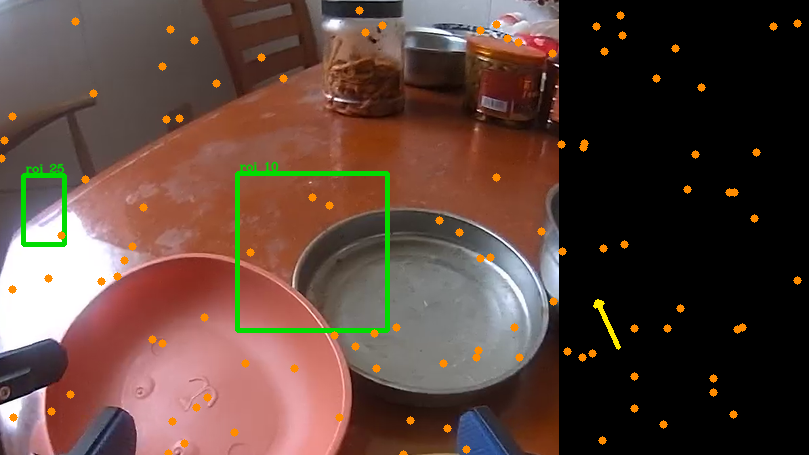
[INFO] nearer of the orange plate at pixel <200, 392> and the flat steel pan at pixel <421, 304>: The orange plate
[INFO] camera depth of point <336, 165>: 37.1 centimeters
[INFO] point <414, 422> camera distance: 16.6 centimeters
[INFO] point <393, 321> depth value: 21.7 centimeters
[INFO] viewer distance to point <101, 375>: 19.2 centimeters
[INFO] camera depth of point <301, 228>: 29.7 centimeters
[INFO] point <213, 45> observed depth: 138.7 centimeters
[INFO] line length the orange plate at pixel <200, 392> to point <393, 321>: 10.8 centimeters
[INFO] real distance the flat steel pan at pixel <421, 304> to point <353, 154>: 20.1 centimeters
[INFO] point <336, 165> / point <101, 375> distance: 26.3 centimeters
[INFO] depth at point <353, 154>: 38.9 centimeters
